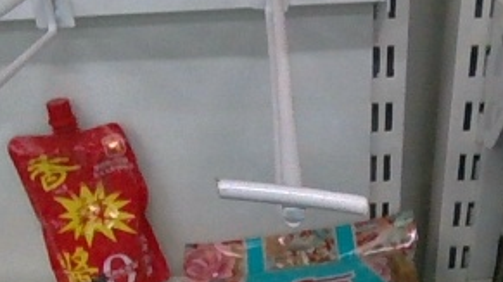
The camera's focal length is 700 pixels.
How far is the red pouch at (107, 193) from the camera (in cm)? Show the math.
True span ≈ 8.9 cm
Edge pixels: (39, 219), (145, 180)
Apparent span = √((145 - 39)² + (219 - 180)²) = 113 px
Distance = focal length · true span / apparent span = 700 · 8.9 / 113 = 55.1 cm
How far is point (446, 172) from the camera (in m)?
0.603
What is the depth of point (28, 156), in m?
0.532
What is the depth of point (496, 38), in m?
0.525
